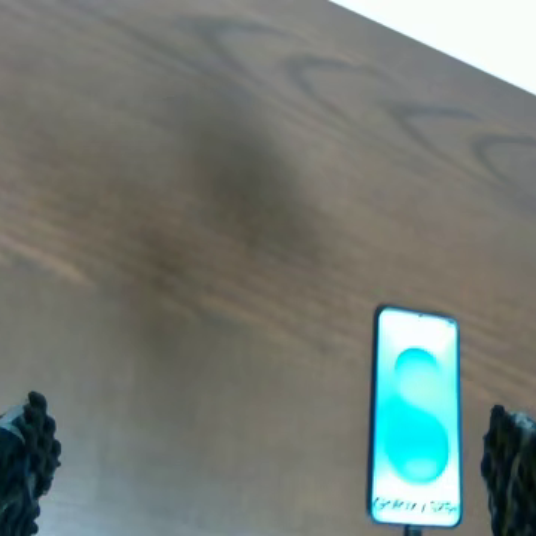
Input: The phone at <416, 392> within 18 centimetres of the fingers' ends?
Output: Nope
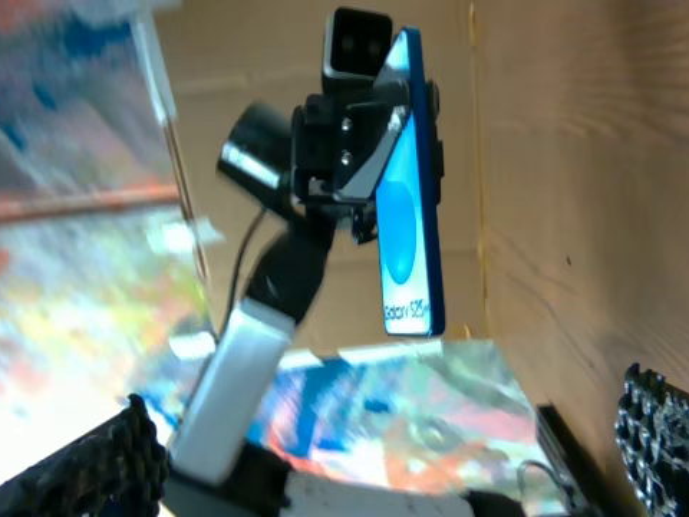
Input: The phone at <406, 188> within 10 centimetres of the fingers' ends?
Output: Nope
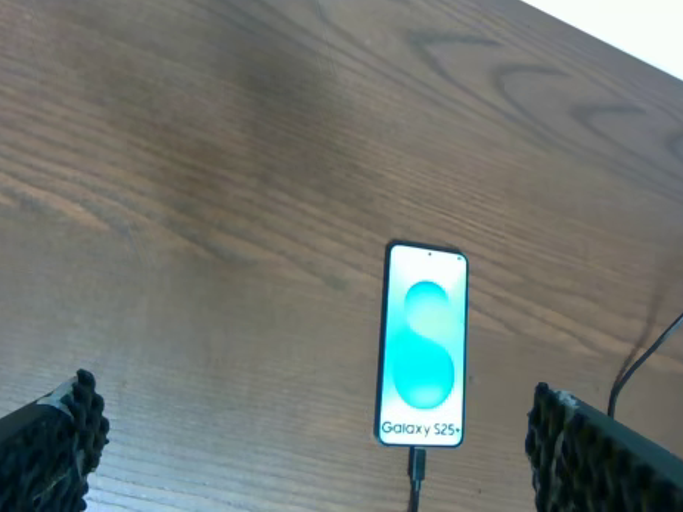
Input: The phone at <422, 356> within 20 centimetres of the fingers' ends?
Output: Nope
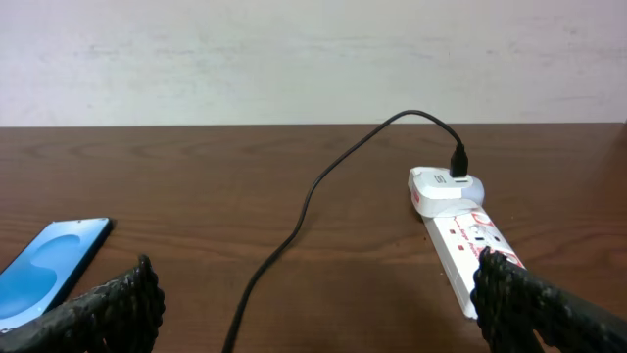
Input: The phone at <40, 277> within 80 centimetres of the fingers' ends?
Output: Yep
